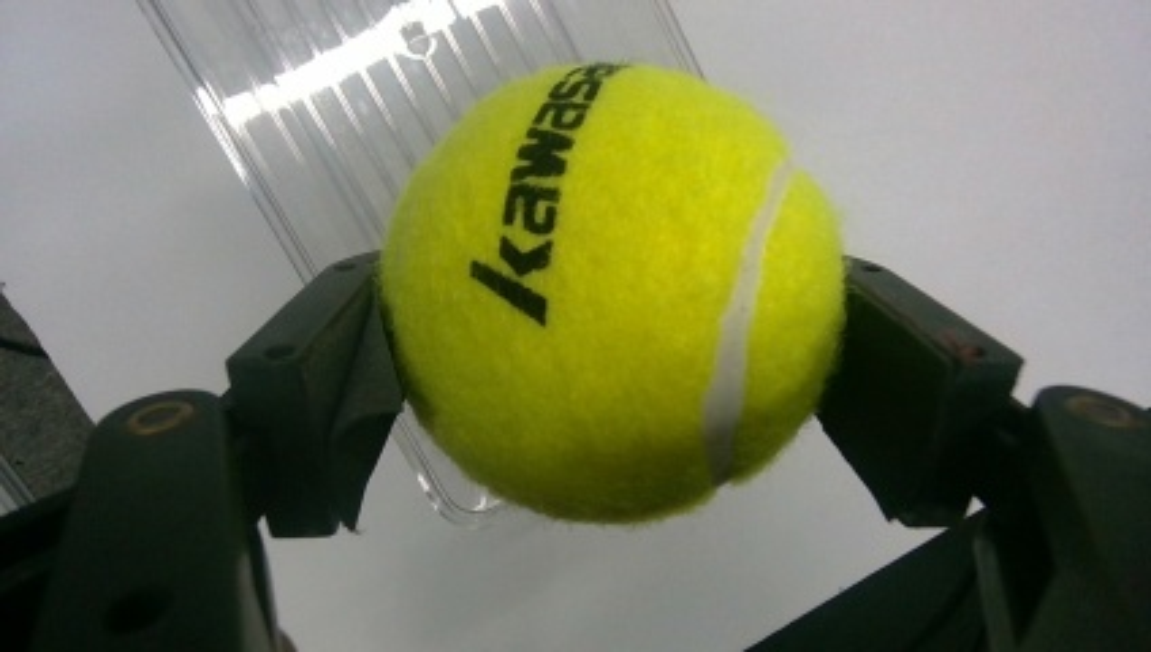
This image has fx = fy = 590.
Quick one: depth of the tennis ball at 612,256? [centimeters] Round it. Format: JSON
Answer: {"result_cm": 7}
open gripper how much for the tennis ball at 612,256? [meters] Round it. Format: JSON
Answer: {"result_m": 0.07}
